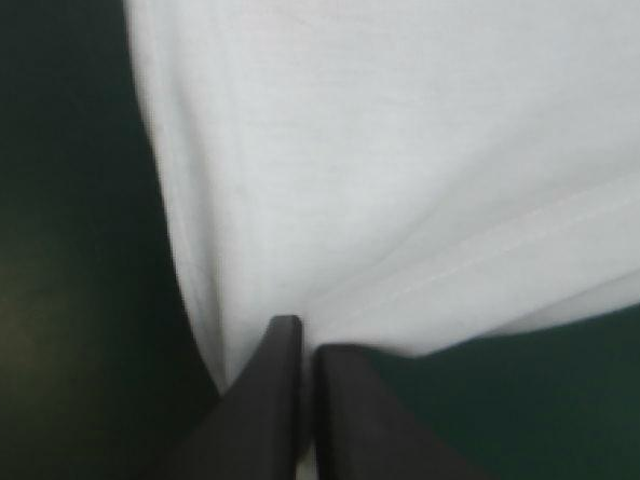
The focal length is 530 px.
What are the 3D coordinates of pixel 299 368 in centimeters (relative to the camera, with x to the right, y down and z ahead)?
(-0.4, 2.5, 10.3)

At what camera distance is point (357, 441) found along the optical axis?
72mm

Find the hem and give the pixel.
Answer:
(473, 260)

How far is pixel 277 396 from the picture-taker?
85 millimetres

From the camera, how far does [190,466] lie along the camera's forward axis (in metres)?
0.066

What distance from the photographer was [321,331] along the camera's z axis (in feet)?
0.360

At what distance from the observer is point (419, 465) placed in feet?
0.219

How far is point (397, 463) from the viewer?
0.067m

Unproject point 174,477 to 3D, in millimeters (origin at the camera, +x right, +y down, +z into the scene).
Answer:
(-17, 27, 63)

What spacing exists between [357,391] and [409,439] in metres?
0.015

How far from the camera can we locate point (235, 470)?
0.065 m

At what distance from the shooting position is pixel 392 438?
0.073m
